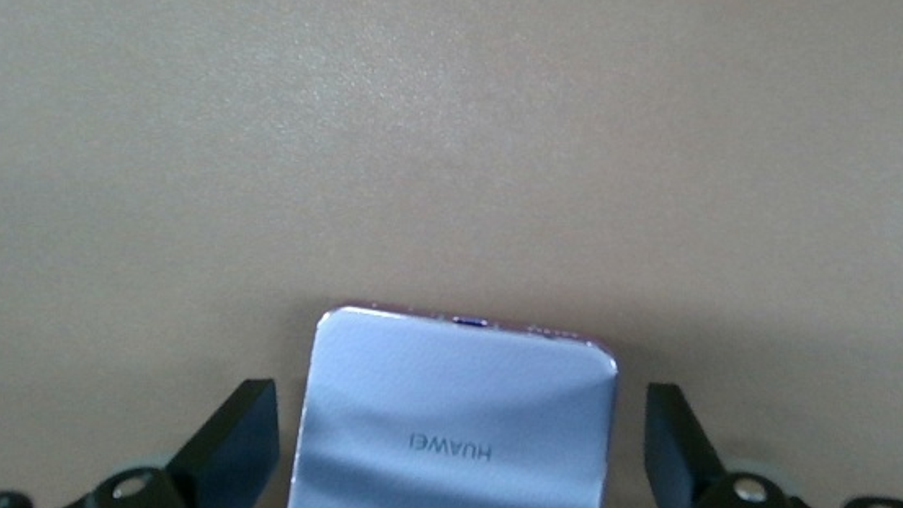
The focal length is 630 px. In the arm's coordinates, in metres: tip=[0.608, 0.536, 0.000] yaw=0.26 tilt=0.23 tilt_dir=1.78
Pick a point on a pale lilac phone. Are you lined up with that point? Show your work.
Pale lilac phone: at (456, 445)
Going straight down, the gripper lands at: (467, 399)
Error right in the image ≈ -0.002 m
Error up in the image ≈ -0.007 m
Image right, in the arm's axes = (cos(yaw), sin(yaw)) = (cos(0.26), sin(0.26)) = (0.966, 0.257)
Image up, in the arm's axes = (-sin(yaw), cos(yaw)) = (-0.257, 0.966)
Move = error right × image right + error up × image up = -0.002 × (0.966, 0.257) + (-0.007) × (-0.257, 0.966) = (0.000, -0.007) m
New position = tip + move = (0.608, 0.536) + (0.000, -0.007) = (0.608, 0.529) m
Length of the move = √(0.000² + (-0.007)²) = 0.007 m
Lined up (within 0.02 m)? 0.007 < 0.02, so yes
